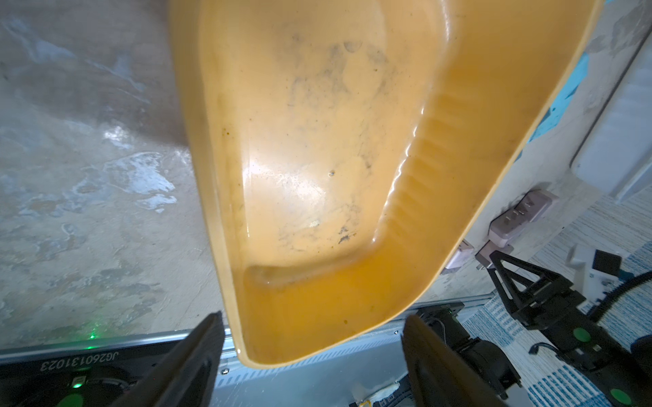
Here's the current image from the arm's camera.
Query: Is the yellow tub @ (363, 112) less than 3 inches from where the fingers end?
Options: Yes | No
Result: No
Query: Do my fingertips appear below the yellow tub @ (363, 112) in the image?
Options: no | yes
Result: yes
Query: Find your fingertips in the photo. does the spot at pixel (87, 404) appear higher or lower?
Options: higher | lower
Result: lower
